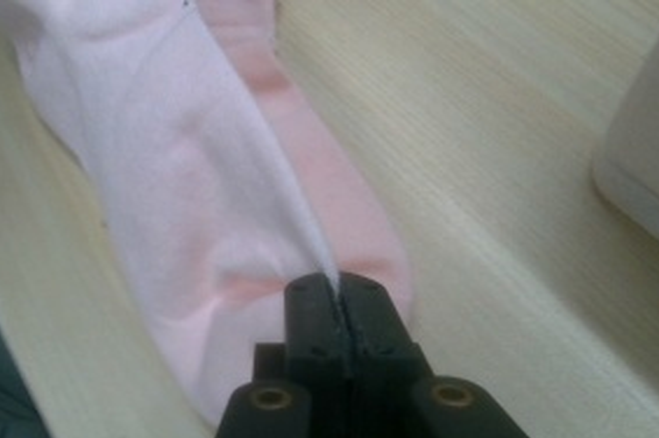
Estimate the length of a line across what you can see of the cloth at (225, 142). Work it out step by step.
True span ≈ 7.4 cm
Opposite edges: (105, 207), (304, 101)
Span in pixels = √((304 − 105)² + (207 − 101)²) = 225 px
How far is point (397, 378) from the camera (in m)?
0.07
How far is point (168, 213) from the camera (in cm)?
13.8
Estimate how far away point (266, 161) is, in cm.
11.8
